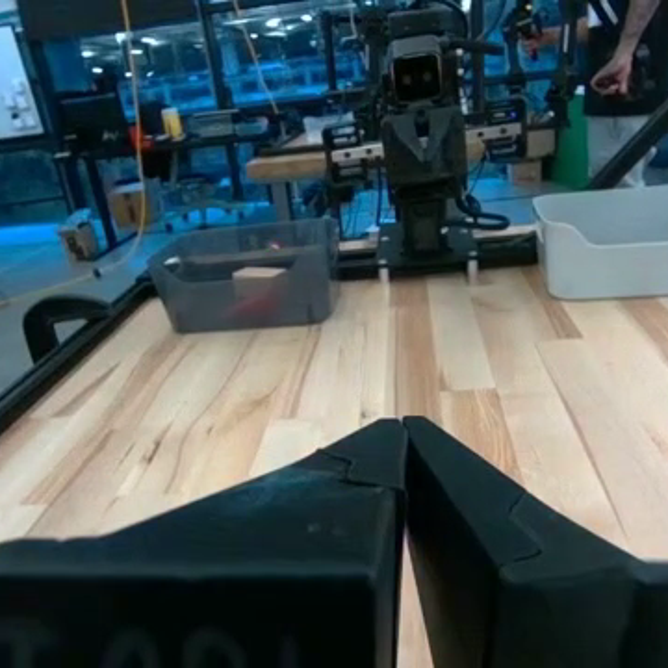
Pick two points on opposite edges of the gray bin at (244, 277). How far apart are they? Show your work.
Physical size ~ 19.2 cm
Edges: (156, 284), (335, 269)
Size in pixels = sqrt((335 - 156)**2 + (284 - 269)**2) = 180 px
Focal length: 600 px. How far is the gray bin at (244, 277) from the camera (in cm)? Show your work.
Depth = focal length * physical size / size in pixels = 600 * 19.2 / 180 = 64.0 cm
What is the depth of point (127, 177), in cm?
454.6
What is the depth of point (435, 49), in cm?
52.8
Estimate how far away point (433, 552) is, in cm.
8.0
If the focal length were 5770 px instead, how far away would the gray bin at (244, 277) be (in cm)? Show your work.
Depth = focal length * physical size / size in pixels = 5770 * 19.2 / 180 = 615.5 cm
